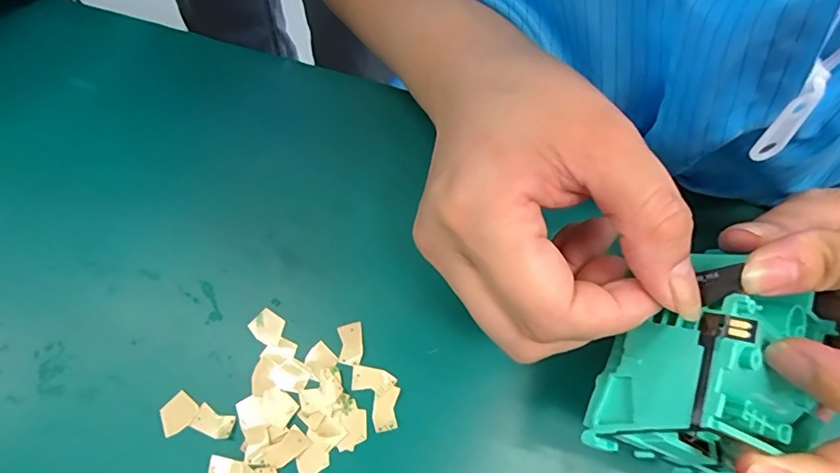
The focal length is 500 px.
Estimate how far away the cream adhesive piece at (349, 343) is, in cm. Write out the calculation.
Endpoints: (350, 323), (352, 366)
Actual span: about 2.1 cm
Span in pixels = sqrt((352 - 350)^2 + (366 - 323)^2) = 43 px
Depth = focal length * actual span / span in pixels = 500 * 2.1 / 43 = 24.4 cm
